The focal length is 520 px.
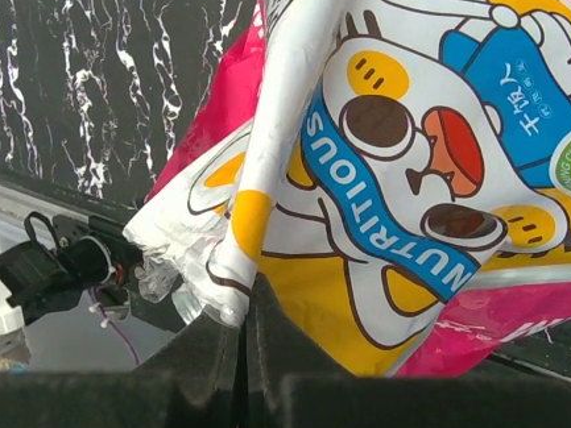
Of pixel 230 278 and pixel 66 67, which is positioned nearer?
pixel 230 278

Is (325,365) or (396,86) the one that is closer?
(325,365)

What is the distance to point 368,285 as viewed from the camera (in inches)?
6.32

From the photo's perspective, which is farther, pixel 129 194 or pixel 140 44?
pixel 129 194

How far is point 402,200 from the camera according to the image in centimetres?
16.5

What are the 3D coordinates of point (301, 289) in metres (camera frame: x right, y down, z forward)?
(0.004, 0.022, 0.151)

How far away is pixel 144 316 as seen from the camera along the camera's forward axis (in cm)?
67.4

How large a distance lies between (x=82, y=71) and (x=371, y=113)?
518mm

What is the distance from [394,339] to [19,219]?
0.751 m

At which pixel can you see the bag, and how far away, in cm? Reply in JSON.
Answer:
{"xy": [421, 158], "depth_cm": 16.7}

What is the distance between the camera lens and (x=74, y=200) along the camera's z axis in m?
0.676

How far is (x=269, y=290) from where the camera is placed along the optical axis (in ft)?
0.416

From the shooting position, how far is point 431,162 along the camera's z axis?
169mm

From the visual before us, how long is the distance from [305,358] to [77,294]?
0.573m

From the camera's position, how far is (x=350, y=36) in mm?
164

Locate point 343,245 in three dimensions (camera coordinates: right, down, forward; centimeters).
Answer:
(1.7, 1.0, 15.8)

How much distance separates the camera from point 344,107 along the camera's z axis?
0.159m

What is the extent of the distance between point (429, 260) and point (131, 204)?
19.81 inches
